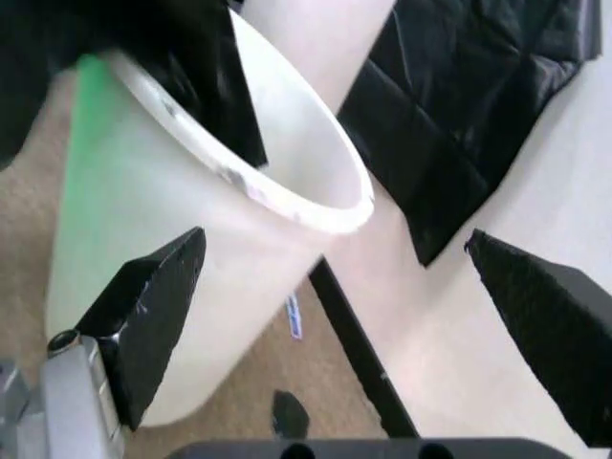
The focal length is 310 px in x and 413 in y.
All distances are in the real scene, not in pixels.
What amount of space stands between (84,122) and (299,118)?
0.22 meters

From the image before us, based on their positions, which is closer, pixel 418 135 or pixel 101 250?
pixel 101 250

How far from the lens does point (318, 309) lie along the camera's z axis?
0.61 m

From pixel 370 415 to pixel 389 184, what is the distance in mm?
304

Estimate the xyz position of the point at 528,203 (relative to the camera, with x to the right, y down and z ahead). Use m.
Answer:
(0.305, -0.030, 0.417)

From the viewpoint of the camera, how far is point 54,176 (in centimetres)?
41.4

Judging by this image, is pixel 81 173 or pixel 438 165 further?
pixel 438 165

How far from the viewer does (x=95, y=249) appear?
8.44 inches

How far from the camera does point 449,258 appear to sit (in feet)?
1.58

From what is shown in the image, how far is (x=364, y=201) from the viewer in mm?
263

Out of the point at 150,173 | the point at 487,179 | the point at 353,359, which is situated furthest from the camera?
the point at 353,359

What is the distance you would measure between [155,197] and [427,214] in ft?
1.36

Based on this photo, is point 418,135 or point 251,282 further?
point 418,135

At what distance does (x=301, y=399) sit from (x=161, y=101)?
0.41m

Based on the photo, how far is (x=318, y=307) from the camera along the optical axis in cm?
61.6

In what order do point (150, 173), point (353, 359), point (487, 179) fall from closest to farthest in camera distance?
point (150, 173), point (487, 179), point (353, 359)

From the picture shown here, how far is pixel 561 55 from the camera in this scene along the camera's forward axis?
378 millimetres

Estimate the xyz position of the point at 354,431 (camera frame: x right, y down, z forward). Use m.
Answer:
(0.081, 0.240, 0.498)

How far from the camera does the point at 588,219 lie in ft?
1.24

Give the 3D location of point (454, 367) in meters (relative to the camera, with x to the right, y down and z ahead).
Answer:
(0.228, 0.153, 0.467)

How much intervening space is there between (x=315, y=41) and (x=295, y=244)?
56.6 centimetres

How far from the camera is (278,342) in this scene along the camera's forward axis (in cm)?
50.7

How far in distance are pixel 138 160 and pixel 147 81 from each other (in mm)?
40
